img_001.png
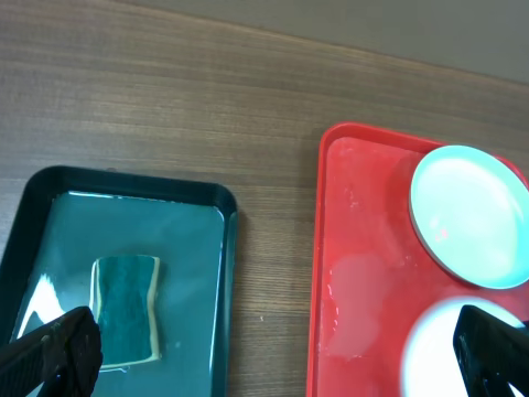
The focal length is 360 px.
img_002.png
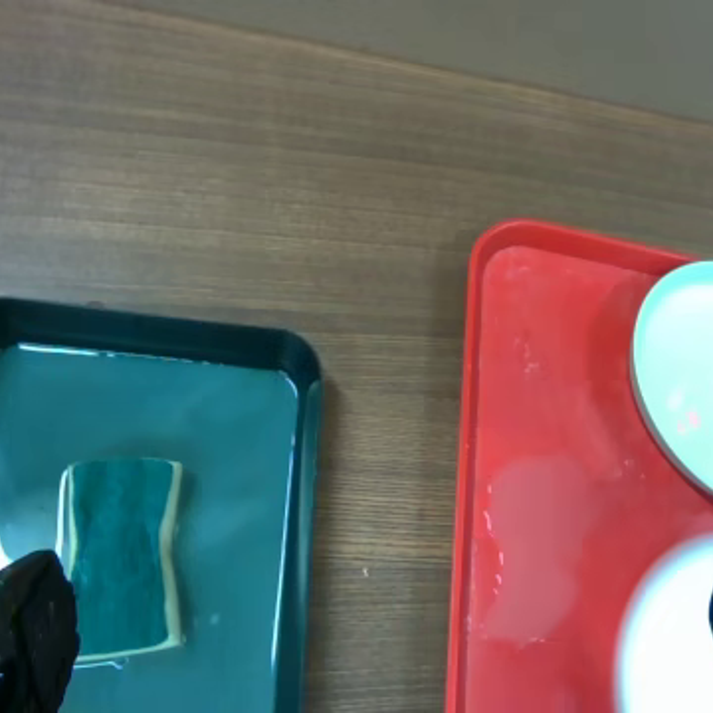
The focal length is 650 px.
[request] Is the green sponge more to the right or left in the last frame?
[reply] left
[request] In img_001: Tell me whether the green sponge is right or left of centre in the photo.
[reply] left
